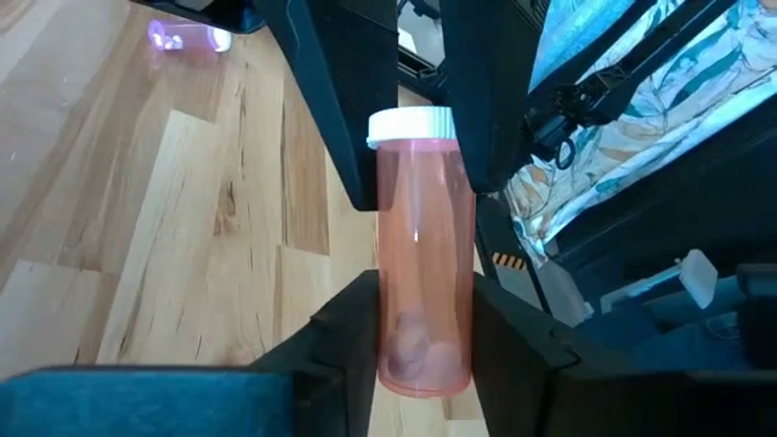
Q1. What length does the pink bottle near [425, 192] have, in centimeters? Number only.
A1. 6.4

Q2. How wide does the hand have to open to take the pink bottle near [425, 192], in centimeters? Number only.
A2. 2.2

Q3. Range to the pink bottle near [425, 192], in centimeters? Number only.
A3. 8.7

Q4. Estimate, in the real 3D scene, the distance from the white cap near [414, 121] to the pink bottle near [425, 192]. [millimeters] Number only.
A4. 15

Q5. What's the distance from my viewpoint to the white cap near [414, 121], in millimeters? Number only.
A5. 85

